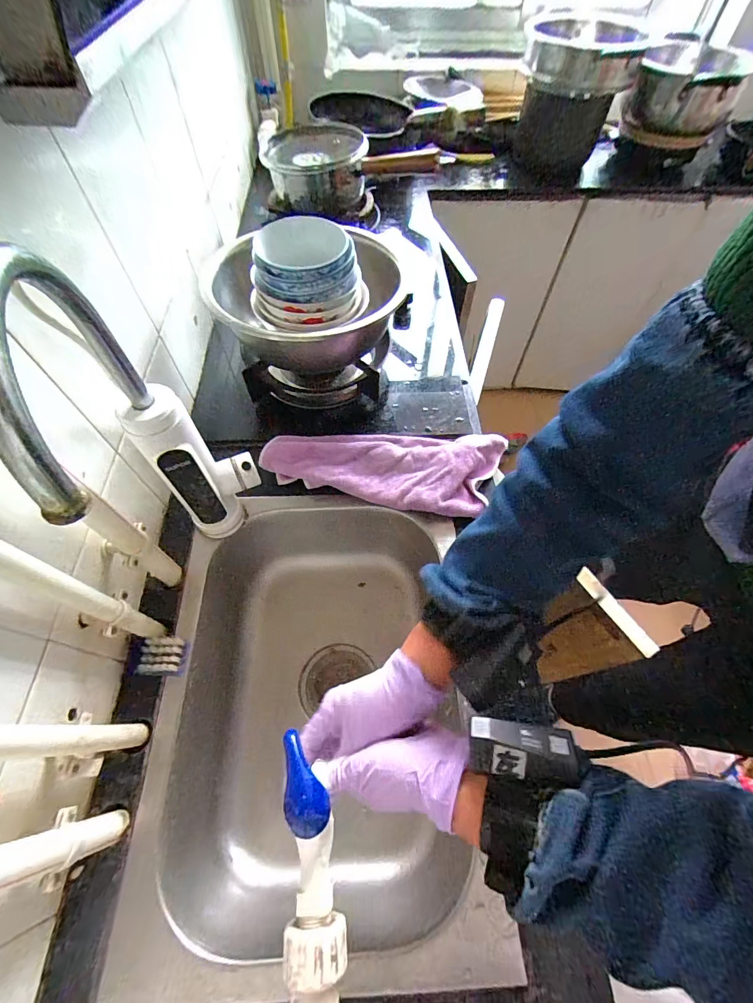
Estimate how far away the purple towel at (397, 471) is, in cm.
56.3
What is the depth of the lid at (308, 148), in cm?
76.9
